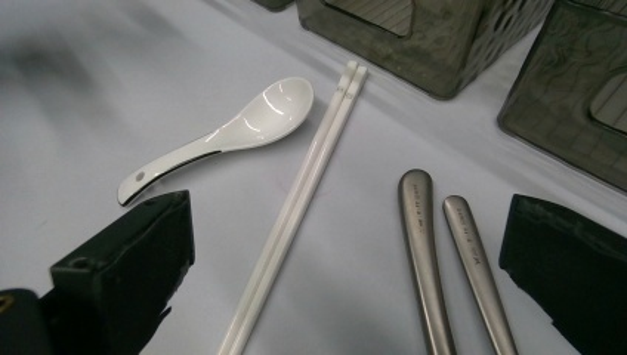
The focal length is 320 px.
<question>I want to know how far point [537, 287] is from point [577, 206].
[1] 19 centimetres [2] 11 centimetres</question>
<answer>2</answer>
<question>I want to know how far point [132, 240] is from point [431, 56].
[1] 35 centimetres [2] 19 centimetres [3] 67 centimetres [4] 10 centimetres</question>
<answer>2</answer>
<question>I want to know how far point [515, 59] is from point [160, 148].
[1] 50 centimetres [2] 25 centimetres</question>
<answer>2</answer>
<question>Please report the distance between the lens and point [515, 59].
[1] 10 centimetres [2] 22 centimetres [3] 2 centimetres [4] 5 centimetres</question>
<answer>2</answer>
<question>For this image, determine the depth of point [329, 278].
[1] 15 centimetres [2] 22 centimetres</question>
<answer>1</answer>
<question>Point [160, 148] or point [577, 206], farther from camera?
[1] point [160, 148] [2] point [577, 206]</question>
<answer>1</answer>
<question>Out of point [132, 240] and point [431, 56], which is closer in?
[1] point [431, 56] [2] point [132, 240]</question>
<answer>2</answer>
